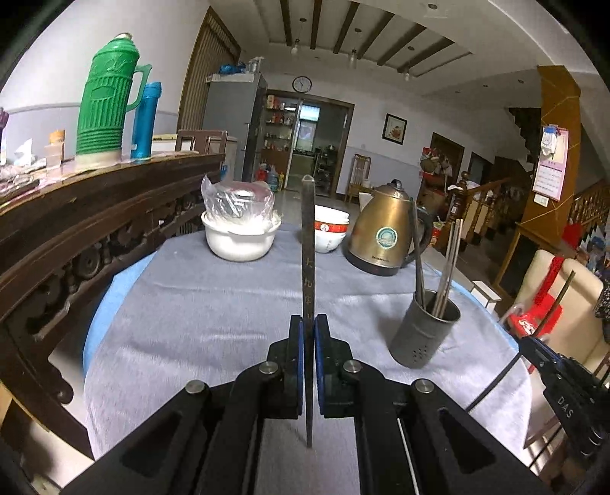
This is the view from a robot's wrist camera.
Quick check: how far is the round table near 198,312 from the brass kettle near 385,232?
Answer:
roughly 425 millimeters
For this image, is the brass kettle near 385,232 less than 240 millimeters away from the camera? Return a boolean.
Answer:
false
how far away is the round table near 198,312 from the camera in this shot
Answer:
roughly 331 millimeters
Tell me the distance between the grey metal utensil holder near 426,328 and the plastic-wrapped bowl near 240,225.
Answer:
roughly 369 millimeters
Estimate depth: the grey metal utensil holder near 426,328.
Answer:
roughly 270 millimeters
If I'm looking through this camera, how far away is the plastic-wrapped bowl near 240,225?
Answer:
roughly 443 millimeters
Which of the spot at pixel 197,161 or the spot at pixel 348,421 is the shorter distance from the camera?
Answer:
the spot at pixel 348,421
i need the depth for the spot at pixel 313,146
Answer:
roughly 4475 millimeters
